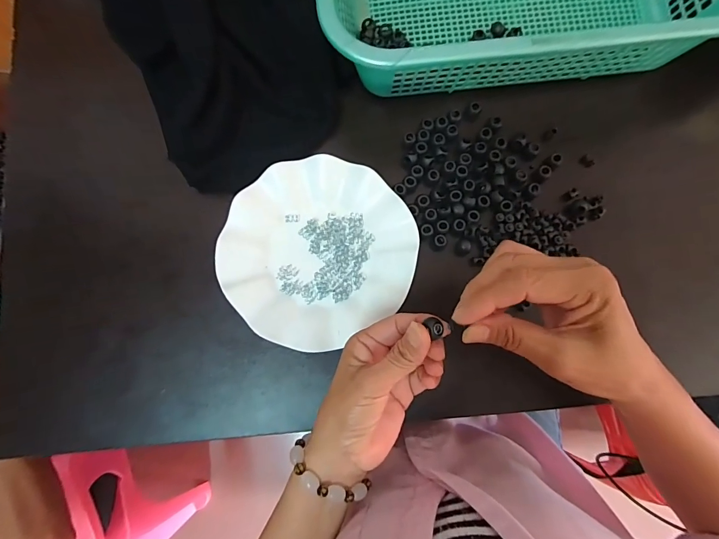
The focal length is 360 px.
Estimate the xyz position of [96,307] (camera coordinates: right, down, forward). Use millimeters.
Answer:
(-264, 38, 364)

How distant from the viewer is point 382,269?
358mm

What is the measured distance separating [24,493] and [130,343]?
0.28m

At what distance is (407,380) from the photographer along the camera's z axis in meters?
0.30

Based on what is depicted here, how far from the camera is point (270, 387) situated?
1.167 ft

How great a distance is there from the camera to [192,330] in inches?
14.58

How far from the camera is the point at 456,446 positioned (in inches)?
12.99

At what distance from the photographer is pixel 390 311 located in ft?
1.12

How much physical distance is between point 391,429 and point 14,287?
0.39 meters

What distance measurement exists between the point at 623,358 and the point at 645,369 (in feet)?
0.08

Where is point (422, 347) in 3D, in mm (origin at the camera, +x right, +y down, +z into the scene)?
(42, 52, 240)

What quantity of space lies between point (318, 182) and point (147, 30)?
19.1 centimetres

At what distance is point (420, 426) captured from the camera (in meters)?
0.38

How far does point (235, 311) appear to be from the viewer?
343 millimetres

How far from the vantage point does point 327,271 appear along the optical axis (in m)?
0.36

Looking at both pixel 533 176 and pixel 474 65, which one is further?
pixel 533 176

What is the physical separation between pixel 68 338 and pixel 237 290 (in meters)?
0.17

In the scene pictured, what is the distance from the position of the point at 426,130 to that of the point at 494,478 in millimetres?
317

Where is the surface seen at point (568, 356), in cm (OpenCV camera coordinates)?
(12.2, 5.1, 21.3)
